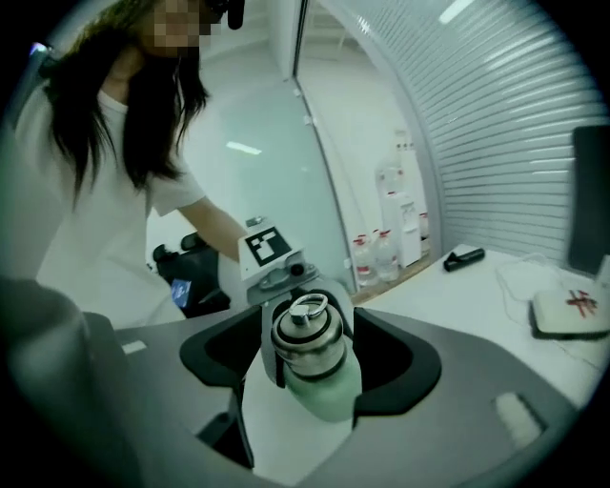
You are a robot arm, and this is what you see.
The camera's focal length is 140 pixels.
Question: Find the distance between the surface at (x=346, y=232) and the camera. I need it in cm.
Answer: 131.1

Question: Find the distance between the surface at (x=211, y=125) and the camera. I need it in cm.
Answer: 112.0

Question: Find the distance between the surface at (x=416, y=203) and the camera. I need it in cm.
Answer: 156.1

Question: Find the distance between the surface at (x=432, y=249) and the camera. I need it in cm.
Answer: 41.4

